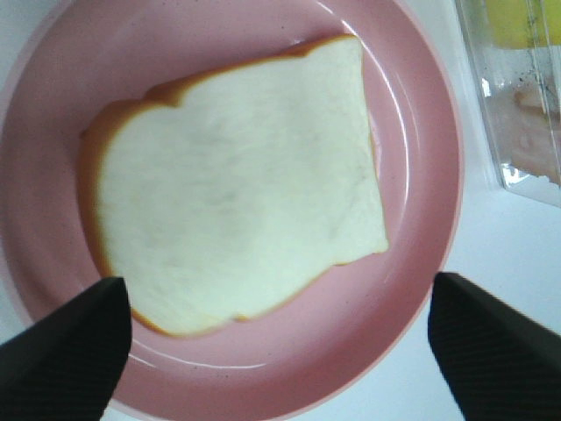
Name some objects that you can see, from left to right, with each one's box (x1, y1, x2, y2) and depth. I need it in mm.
- pink plate: [0, 0, 462, 421], 165 mm
- white bread slice: [78, 35, 388, 336], 174 mm
- clear plastic container: [456, 0, 561, 207], 232 mm

